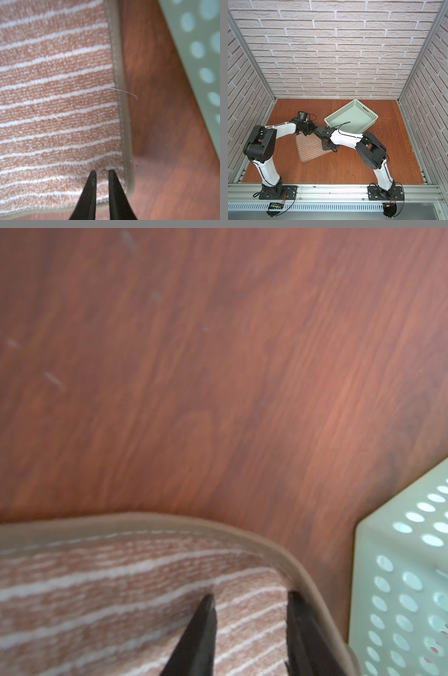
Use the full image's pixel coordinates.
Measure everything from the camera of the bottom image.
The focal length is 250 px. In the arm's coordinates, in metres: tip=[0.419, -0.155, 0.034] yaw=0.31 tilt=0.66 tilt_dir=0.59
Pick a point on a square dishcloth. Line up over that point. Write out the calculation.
Square dishcloth: pixel (56, 596)
Going straight down, the gripper lands at: (245, 587)
Offset right in the image ≈ -0.056 m
Offset up in the image ≈ 0.026 m, ignoring height (the point only appears below the landing spot because of the viewpoint)
Image right, in the arm's axes = (cos(yaw), sin(yaw)) = (cos(0.31), sin(0.31)) = (0.952, 0.305)
Image up, in the arm's axes = (-sin(yaw), cos(yaw)) = (-0.305, 0.952)
Move = offset right × image right + offset up × image up = -0.056 × (0.952, 0.305) + 0.026 × (-0.305, 0.952) = (-0.061, 0.008) m
Target = tip + move = (0.419, -0.155) + (-0.061, 0.008) = (0.358, -0.147) m
Length of the move = √((-0.061)² + 0.008²) = 0.062 m
Lined up already (within 0.02 m)? 0.062 ≥ 0.02, so no
